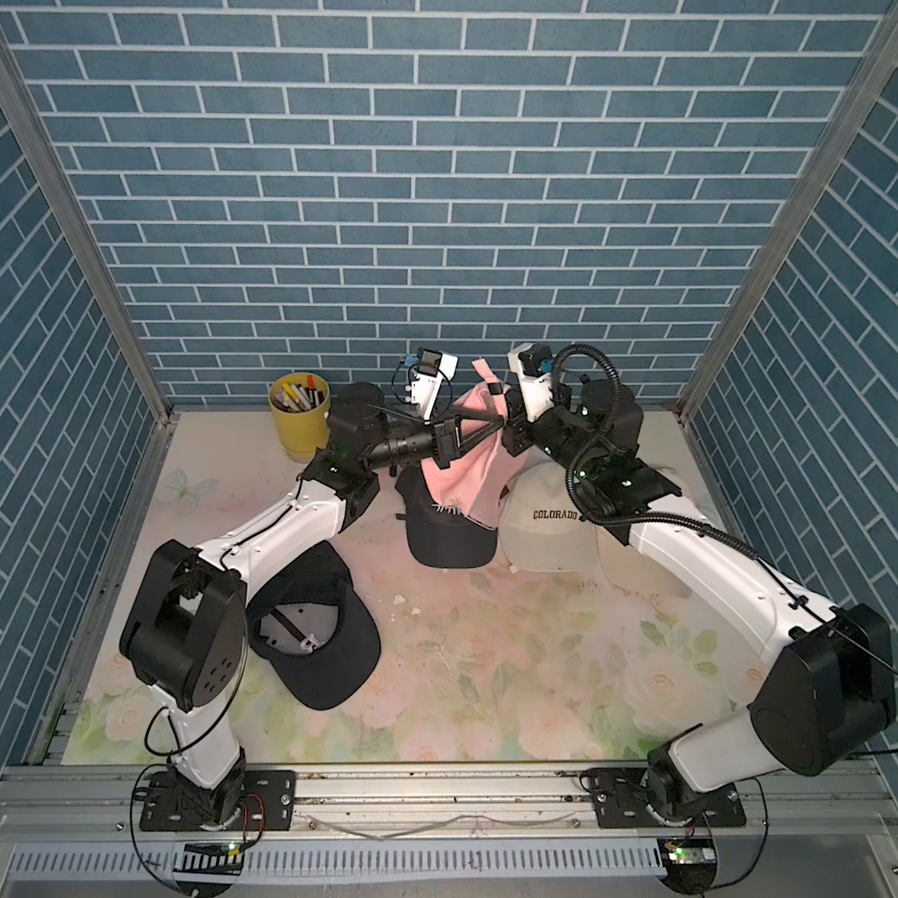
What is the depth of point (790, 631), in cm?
44.8
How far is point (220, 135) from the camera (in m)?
0.830
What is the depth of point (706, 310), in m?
1.077
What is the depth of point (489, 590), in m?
0.964
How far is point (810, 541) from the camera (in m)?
0.905
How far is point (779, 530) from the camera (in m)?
0.981
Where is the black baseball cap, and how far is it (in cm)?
(308, 617), 91.6 cm
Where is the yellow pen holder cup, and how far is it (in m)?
(298, 418), 1.048 m
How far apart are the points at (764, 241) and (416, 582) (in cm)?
85.7
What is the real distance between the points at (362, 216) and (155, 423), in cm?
68.9
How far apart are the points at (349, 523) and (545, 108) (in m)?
0.663
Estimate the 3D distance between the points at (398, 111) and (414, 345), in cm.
43.0
